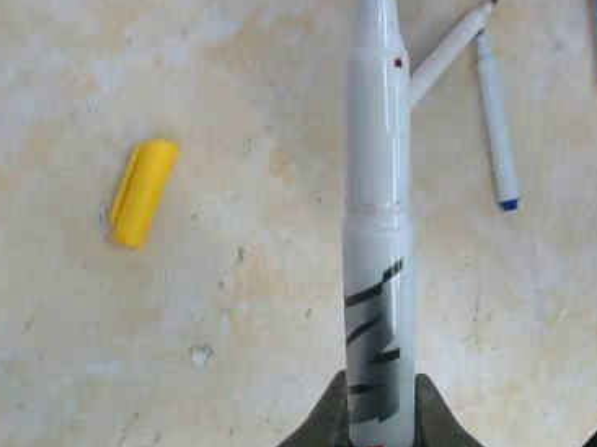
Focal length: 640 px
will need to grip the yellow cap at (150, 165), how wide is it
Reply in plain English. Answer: It's about 1.6 cm across.
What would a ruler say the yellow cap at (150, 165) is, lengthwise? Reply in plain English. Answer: It measures roughly 4.0 cm.
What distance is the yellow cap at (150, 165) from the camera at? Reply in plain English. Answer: It's about 23.4 cm away.
